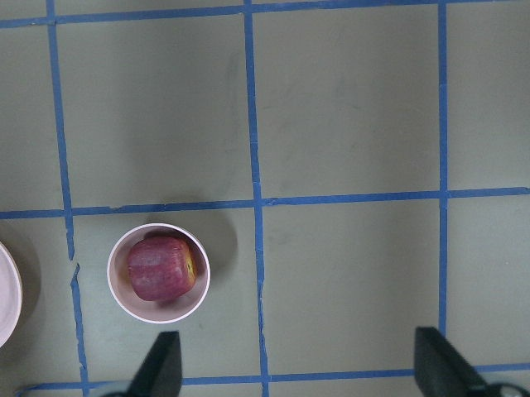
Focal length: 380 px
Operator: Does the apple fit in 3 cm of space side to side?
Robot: No.
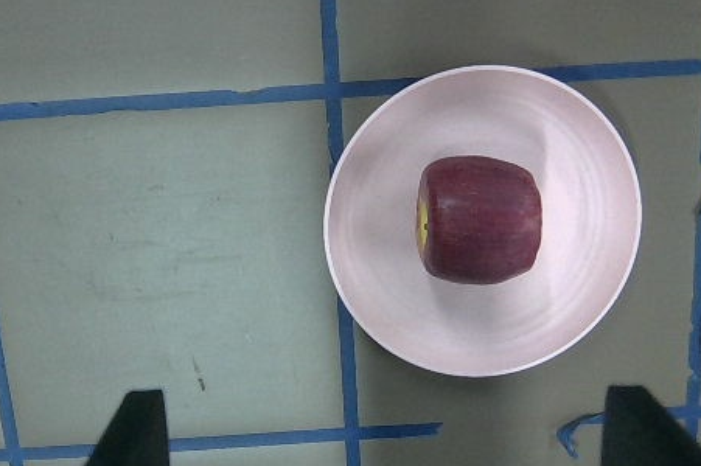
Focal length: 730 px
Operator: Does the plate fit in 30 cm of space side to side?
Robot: Yes.
